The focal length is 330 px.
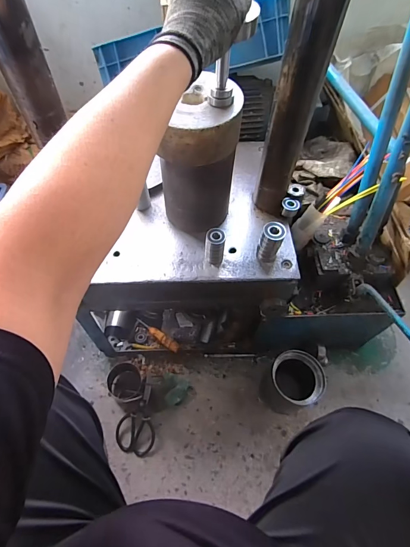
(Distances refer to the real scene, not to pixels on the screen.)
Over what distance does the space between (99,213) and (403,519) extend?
495mm

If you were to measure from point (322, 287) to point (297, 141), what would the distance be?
38.9 cm

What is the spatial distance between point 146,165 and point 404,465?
0.469 m

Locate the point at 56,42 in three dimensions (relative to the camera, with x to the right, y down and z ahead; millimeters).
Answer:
(-456, -704, 924)

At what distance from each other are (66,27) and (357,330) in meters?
1.219

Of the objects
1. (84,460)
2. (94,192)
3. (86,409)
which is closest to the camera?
(94,192)

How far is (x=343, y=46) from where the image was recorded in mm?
1051

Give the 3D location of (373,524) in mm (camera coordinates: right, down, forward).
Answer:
(193, 290, 433)

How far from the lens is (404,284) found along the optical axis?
3.735ft

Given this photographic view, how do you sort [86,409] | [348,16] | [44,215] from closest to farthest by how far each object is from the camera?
[44,215]
[86,409]
[348,16]

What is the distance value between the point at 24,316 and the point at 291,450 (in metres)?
0.495

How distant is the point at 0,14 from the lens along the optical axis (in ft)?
1.169

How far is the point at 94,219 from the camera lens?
0.234 meters

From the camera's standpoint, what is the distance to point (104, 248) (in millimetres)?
264

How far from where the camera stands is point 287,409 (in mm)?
957

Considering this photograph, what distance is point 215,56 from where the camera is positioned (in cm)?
33.5

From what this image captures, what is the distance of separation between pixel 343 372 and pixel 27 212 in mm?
1001

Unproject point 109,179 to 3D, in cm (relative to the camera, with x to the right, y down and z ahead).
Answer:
(-7.4, -7.2, 24.2)

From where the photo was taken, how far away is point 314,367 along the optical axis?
852mm

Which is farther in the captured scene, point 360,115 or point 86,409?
point 360,115

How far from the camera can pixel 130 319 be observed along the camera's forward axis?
1.022 m

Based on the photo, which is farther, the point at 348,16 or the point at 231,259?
the point at 348,16

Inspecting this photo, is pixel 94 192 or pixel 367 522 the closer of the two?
pixel 94 192
